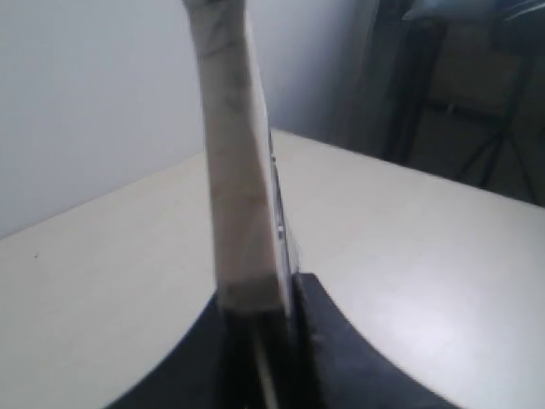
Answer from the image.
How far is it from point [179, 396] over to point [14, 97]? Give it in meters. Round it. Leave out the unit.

0.53

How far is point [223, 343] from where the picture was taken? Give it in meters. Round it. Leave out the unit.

0.08

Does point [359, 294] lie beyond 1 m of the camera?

No

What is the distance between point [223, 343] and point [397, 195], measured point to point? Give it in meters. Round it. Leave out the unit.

0.75

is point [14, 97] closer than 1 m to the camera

Yes

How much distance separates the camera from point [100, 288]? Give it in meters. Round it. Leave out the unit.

0.50

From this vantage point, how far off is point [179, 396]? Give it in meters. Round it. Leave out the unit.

0.07

